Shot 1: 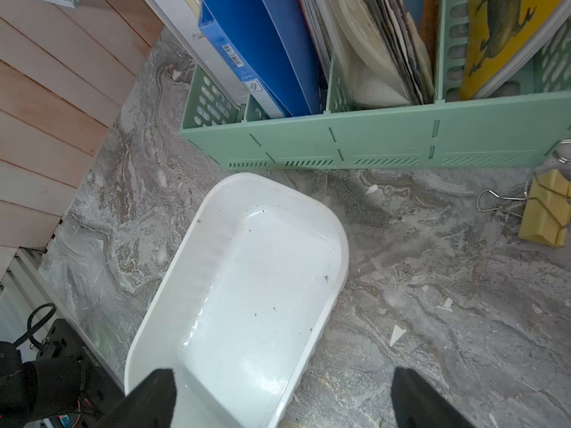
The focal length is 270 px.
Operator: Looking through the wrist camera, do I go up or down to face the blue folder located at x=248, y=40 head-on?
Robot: Up
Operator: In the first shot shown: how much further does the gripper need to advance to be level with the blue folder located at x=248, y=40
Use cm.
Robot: 16.6 cm
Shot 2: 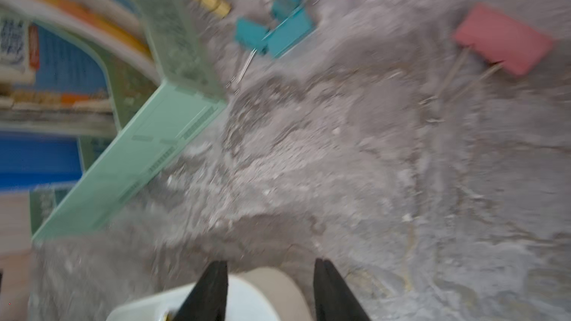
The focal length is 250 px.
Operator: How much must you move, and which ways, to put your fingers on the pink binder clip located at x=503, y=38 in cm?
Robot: Right by 15.9 cm, up by 6.2 cm, forward by 12.1 cm
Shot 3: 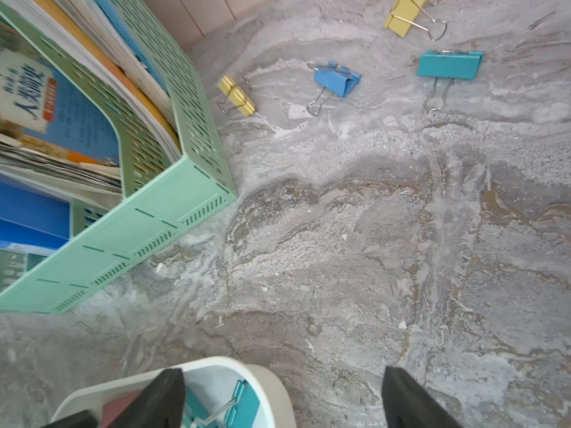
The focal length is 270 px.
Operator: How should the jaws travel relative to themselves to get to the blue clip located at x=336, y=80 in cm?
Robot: Right by 5.6 cm, up by 8.6 cm, forward by 28.5 cm
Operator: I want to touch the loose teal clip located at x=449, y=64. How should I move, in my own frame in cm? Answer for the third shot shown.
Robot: Right by 15.5 cm, up by 10.0 cm, forward by 23.7 cm
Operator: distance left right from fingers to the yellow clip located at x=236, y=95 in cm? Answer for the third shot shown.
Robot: Left by 6.4 cm
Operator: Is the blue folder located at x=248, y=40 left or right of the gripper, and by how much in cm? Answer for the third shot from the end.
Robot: Left by 2.8 cm
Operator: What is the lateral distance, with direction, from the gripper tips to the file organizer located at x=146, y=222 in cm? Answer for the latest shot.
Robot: Left by 15.9 cm
